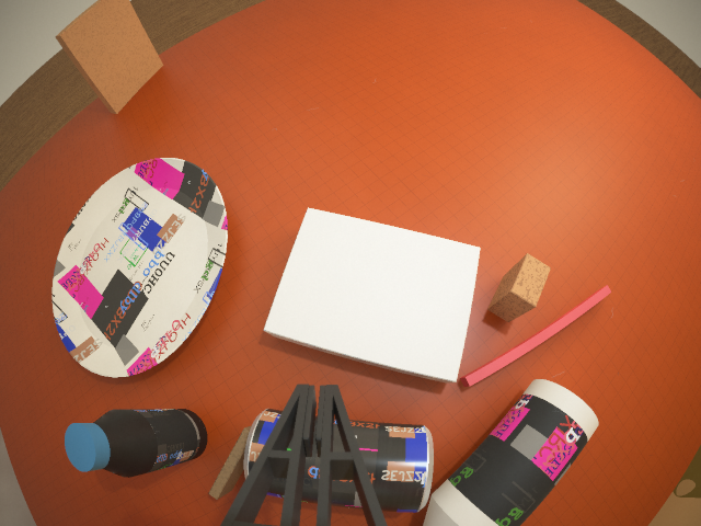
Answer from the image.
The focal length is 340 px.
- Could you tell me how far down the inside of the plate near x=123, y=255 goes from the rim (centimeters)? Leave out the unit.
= 1.9
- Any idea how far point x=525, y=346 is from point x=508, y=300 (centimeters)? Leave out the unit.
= 4.6
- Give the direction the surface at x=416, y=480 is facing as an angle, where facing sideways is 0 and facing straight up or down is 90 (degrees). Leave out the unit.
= 90
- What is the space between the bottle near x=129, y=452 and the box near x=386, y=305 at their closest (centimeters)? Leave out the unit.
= 10.3
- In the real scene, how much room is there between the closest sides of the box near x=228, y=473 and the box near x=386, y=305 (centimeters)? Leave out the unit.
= 7.7
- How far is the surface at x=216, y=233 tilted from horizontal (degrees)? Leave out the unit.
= 33
